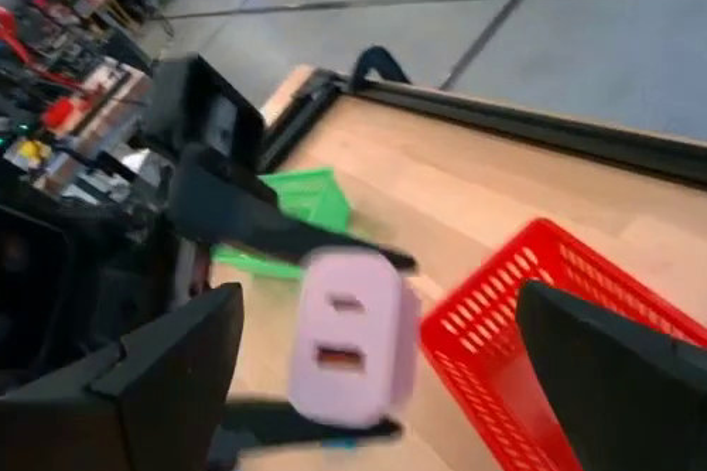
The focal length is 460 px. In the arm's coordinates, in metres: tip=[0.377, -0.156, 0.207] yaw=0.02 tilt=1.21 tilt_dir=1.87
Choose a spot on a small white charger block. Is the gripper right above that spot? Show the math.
Small white charger block: pixel (359, 309)
Spot straight below the gripper: (406, 318)
Error right in the image ≈ -0.012 m
Error up in the image ≈ 0.005 m
Image right, in the arm's axes = (cos(yaw), sin(yaw)) = (cos(0.02), sin(0.02)) = (1.000, 0.020)
Image up, in the arm's axes = (-sin(yaw), cos(yaw)) = (-0.020, 1.000)
Move = error right · image right + error up · image up = -0.012 · (1.000, 0.020) + 0.005 · (-0.020, 1.000) = (-0.012, 0.005) m
Target = tip + move = (0.377, -0.156) + (-0.012, 0.005) = (0.365, -0.151) m
Length of the move = √((-0.012)² + 0.005²) = 0.013 m
Lined up (within 0.02 m)? 0.013 < 0.02, so yes
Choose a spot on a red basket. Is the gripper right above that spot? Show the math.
Red basket: pixel (475, 352)
Spot straight below the gripper: (406, 318)
Error right in the image ≈ -0.052 m (measured parallel to the ground, though from here the point appears right of the landing spot)
Error up in the image ≈ 0.090 m (measured parallel to the ground, though from here the point appears below the landing spot)
Image right, in the arm's axes = (cos(yaw), sin(yaw)) = (cos(0.02), sin(0.02)) = (1.000, 0.020)
Image up, in the arm's axes = (-sin(yaw), cos(yaw)) = (-0.020, 1.000)
Move = error right · image right + error up · image up = -0.052 · (1.000, 0.020) + 0.090 · (-0.020, 1.000) = (-0.054, 0.089) m
Target = tip + move = (0.377, -0.156) + (-0.054, 0.089) = (0.323, -0.067) m
Length of the move = √((-0.054)² + 0.089²) = 0.104 m
Lined up (within 0.02 m)? 0.104 ≥ 0.02, so no
